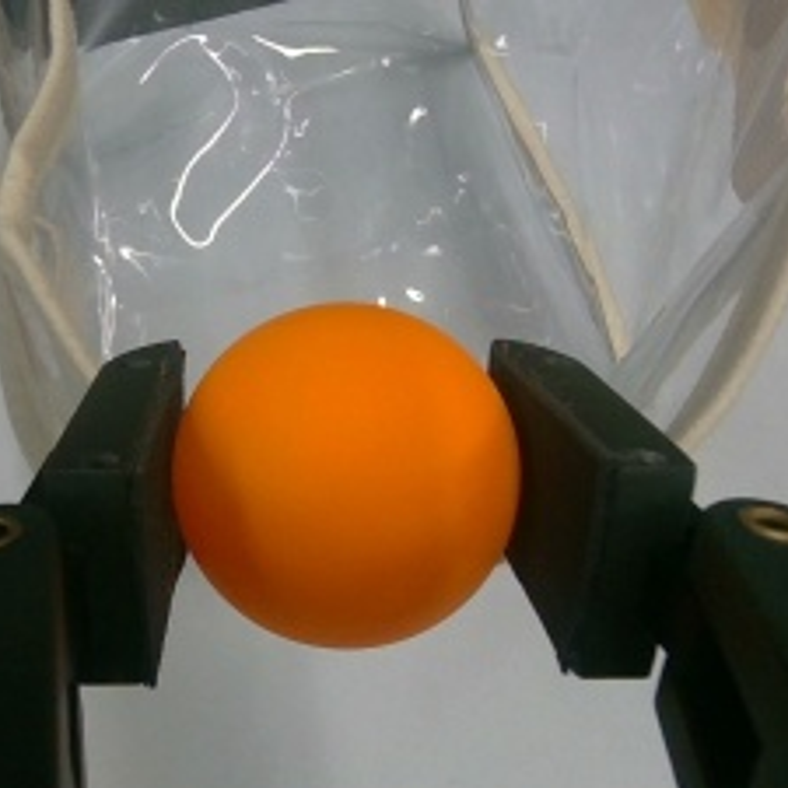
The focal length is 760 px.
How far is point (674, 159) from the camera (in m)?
0.35
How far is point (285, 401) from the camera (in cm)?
8.9
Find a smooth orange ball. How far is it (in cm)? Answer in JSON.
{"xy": [348, 464], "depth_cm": 8.5}
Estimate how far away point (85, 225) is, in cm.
37.6
